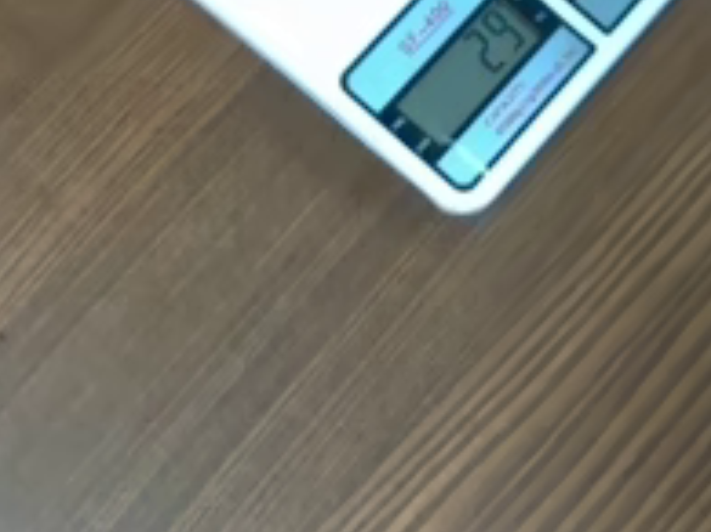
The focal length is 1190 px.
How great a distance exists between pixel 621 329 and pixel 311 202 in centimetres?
11.0

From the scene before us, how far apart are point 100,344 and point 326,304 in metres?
0.073

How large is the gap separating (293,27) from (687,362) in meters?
0.166

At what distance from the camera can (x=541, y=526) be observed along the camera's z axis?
368mm

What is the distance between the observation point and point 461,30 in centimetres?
38.2

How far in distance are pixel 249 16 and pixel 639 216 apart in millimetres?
143

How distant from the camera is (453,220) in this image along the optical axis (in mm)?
390

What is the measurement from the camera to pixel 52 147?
15.92 inches

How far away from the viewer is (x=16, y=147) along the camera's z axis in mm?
405

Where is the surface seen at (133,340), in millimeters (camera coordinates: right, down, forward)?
(-70, 24, 389)

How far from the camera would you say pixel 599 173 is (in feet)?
1.279

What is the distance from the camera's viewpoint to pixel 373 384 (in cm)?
38.1

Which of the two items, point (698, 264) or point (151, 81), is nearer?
point (698, 264)

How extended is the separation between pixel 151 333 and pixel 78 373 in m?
0.026

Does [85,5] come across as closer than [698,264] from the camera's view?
No

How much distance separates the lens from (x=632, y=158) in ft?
1.280

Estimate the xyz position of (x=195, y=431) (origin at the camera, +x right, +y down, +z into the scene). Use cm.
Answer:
(-4.9, 5.2, 38.2)

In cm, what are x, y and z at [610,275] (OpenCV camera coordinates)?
(8.4, 0.3, 38.3)

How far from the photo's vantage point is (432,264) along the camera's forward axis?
0.387 metres

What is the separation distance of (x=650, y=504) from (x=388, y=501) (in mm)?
83
